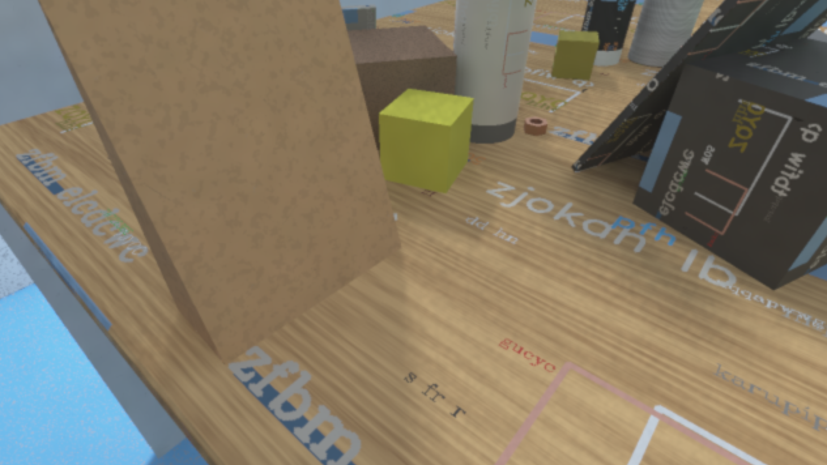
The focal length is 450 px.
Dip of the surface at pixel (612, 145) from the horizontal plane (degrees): 62 deg
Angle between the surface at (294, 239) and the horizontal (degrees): 72 deg
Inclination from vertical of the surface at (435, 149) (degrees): 0 deg
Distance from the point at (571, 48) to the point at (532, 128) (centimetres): 14.3 centimetres
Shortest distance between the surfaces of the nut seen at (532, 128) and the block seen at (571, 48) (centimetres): 12.3 centimetres
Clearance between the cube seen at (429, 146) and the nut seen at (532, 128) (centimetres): 6.7 centimetres
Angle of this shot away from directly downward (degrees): 52 deg
